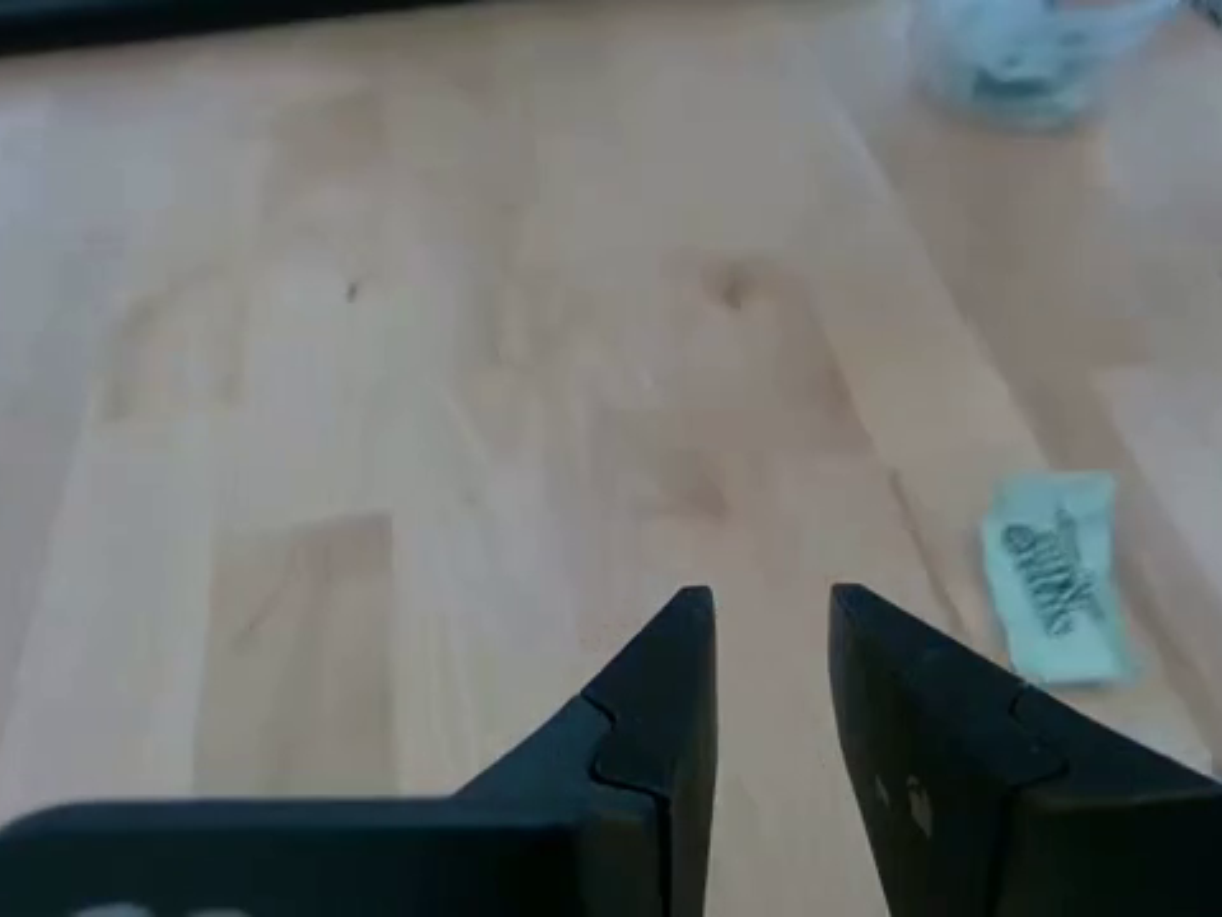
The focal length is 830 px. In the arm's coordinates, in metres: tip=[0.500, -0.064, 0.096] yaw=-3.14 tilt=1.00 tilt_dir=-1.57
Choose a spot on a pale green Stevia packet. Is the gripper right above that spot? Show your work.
Pale green Stevia packet: at (1047, 523)
Spot straight below the gripper: (736, 807)
Offset right in the picture ≈ 0.084 m
Offset up in the picture ≈ 0.070 m
Picture right, in the arm's axes = (cos(yaw), sin(yaw)) = (cos(-3.14), sin(-3.14)) = (-1.000, -0.002)
Picture up, in the arm's axes = (-sin(yaw), cos(yaw)) = (0.002, -1.000)
Move = offset right * picture right + offset up * picture up = 0.084 * (-1.000, -0.002) + 0.070 * (0.002, -1.000) = (-0.084, -0.070) m
Target = tip + move = (0.500, -0.064) + (-0.084, -0.070) = (0.416, -0.134) m
Distance to move = sqrt((-0.084)^2 + (-0.070)^2) = 0.109 m
Lined up (within 0.02 m)? 0.109 >= 0.02, so no
